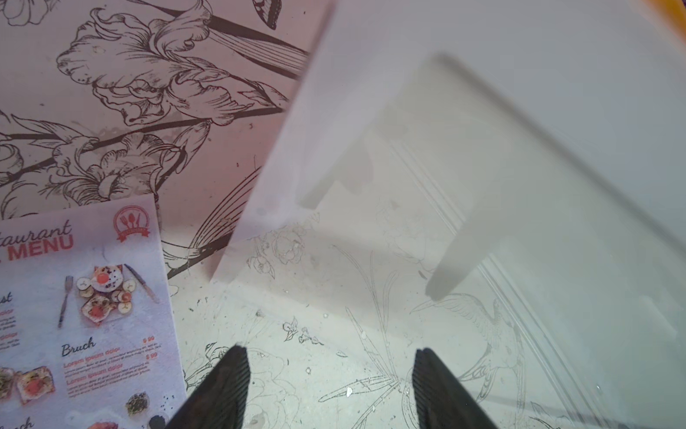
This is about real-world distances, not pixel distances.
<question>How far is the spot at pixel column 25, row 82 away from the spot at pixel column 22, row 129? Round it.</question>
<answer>1 inch</answer>
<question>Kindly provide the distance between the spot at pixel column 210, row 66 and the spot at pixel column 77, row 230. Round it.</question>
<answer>5 inches</answer>
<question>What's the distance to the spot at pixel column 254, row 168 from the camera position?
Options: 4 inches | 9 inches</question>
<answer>9 inches</answer>
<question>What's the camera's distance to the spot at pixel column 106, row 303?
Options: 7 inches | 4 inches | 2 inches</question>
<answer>7 inches</answer>
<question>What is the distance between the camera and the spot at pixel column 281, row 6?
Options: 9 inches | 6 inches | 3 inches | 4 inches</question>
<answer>9 inches</answer>
